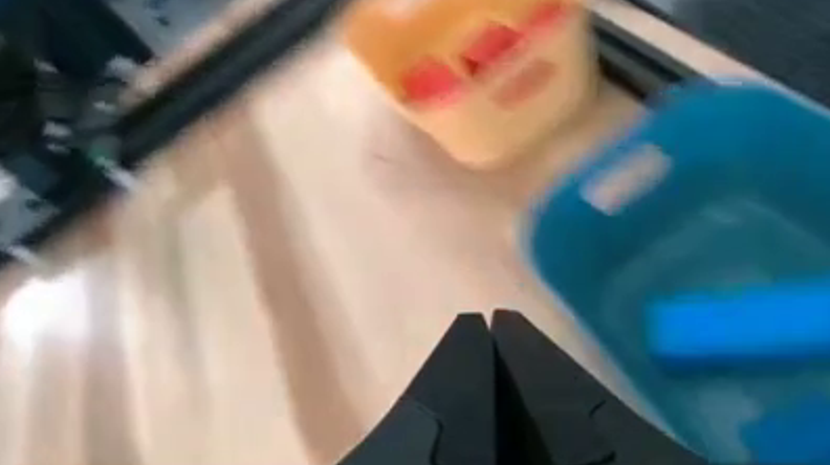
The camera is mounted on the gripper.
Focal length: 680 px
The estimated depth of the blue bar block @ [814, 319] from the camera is 225 mm.
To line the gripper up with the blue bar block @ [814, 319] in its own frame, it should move 121 mm right and 51 mm down.
